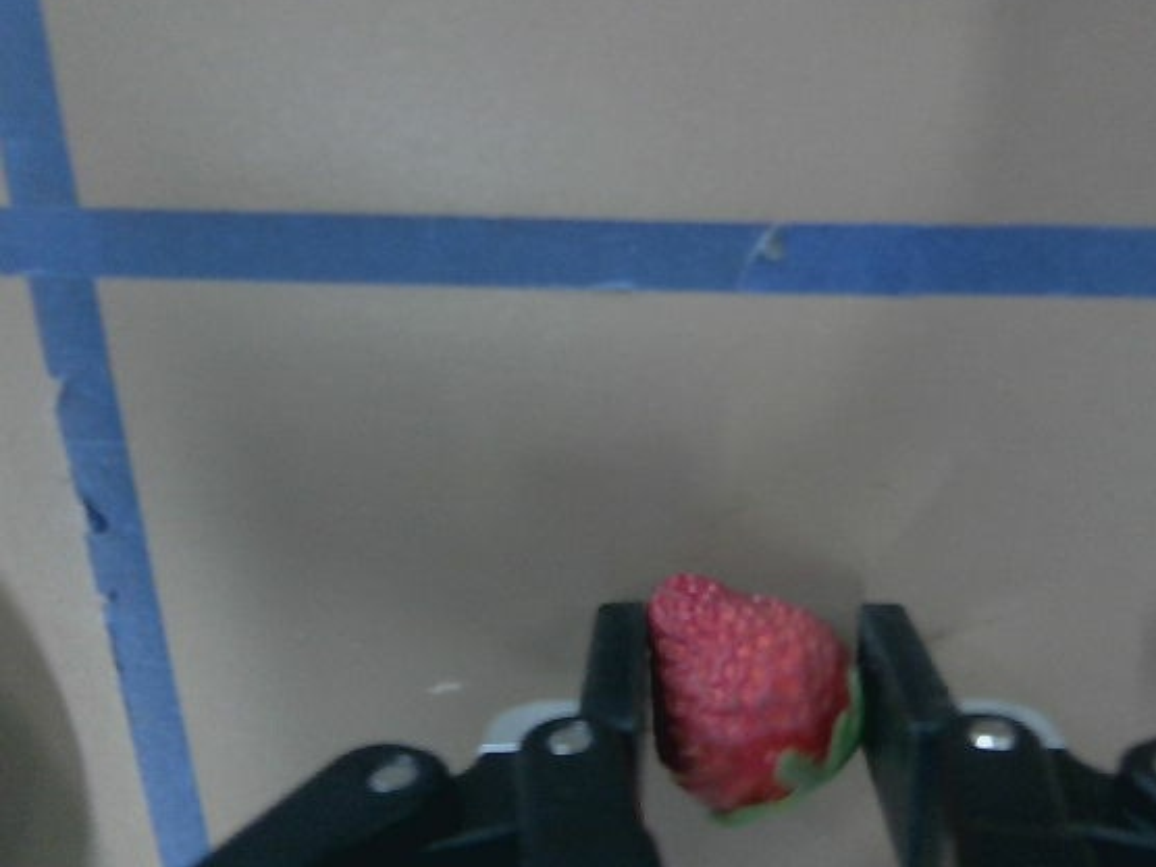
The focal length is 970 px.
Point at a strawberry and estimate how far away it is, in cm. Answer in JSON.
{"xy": [755, 685], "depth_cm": 13.5}
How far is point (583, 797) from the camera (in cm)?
9.6
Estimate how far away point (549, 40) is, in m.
0.125
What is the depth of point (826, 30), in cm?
12.4
